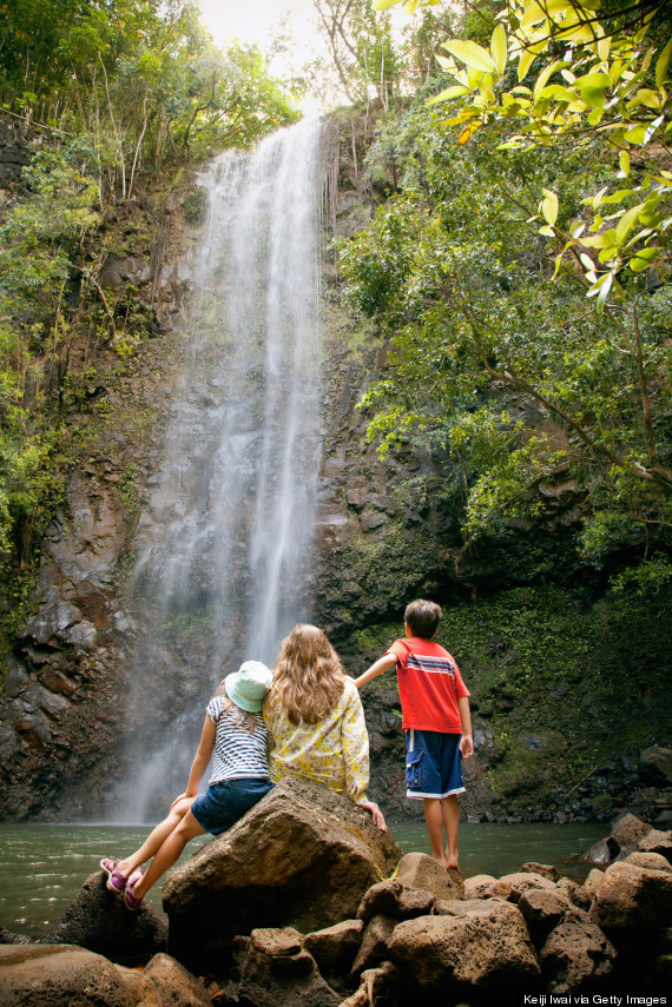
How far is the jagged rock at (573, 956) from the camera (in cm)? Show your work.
Endpoints: (575, 908), (575, 991)
Actual span ≈ 30.0 cm
Span in pixels = 991 - 908 = 83 px
Focal length ≈ 630 px
Depth = focal length * actual span / span in pixels = 630 * 30.0 / 83 = 227.7 cm
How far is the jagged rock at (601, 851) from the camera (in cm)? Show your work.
Endpoints: (581, 861), (613, 838)
Actual span ≈ 31.3 cm
Span in pixels = sqrt((613 - 581)^2 + (861 - 838)^2) = 39 px
Depth = focal length * actual span / span in pixels = 630 * 31.3 / 39 = 505.6 cm
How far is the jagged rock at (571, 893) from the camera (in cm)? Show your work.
Endpoints: (560, 878), (589, 907)
Actual span ≈ 17.9 cm
Span in pixels = sqrt((589 - 560)^2 + (907 - 878)^2) = 41 px
Depth = focal length * actual span / span in pixels = 630 * 17.9 / 41 = 275.0 cm
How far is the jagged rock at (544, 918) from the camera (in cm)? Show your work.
Endpoints: (566, 898), (533, 942)
Actual span ≈ 21.5 cm
Span in pixels = sqrt((566 - 533)^2 + (942 - 898)^2) = 55 px
Depth = focal length * actual span / span in pixels = 630 * 21.5 / 55 = 246.3 cm
